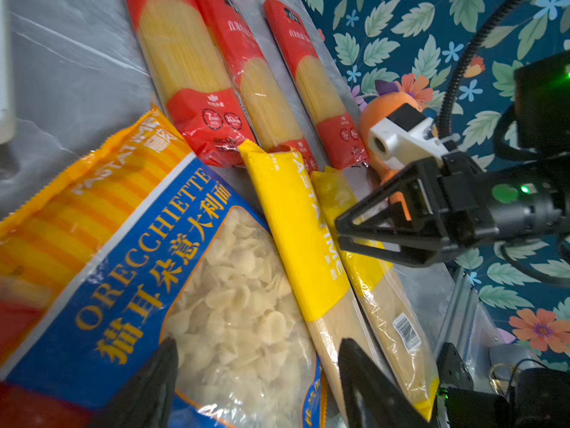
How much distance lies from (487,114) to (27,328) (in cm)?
65.2

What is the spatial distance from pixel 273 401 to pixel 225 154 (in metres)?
0.19

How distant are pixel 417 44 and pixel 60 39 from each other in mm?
576

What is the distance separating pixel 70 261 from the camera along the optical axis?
0.370 feet

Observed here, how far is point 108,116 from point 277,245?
179 millimetres

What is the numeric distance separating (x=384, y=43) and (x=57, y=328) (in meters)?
0.66

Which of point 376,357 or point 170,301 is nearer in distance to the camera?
point 376,357

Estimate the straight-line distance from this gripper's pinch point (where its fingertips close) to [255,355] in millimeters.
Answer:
79

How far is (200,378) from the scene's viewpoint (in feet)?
0.42

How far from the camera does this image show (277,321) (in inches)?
7.08

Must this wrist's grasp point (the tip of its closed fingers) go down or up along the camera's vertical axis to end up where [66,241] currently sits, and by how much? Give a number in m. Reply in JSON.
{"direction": "up", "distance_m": 0.039}

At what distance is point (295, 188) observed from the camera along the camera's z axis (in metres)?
0.23

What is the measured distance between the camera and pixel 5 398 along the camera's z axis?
0.09m

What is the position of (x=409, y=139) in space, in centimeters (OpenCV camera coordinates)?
(11.8, -6.6, 24.5)

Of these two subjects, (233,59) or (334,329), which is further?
(233,59)

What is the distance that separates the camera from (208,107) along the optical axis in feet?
0.74

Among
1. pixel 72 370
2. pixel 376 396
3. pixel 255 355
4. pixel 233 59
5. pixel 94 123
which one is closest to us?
pixel 376 396

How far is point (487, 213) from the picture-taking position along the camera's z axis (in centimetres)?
17.9

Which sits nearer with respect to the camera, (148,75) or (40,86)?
(40,86)

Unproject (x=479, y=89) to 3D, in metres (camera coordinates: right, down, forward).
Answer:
(0.347, -0.210, 0.474)

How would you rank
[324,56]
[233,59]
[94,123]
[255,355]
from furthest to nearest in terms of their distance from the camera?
[324,56] → [233,59] → [94,123] → [255,355]

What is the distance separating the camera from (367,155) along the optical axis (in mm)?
419

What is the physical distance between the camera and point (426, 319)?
0.41m

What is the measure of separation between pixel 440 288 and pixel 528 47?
0.39 metres

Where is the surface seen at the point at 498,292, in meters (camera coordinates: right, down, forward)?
(0.442, 0.153, 0.547)

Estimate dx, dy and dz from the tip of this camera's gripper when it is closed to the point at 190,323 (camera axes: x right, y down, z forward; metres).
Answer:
(-0.046, 0.010, 0.045)

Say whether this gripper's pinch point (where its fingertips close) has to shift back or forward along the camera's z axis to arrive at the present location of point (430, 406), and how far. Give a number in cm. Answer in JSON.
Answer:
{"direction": "back", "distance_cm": 2.9}
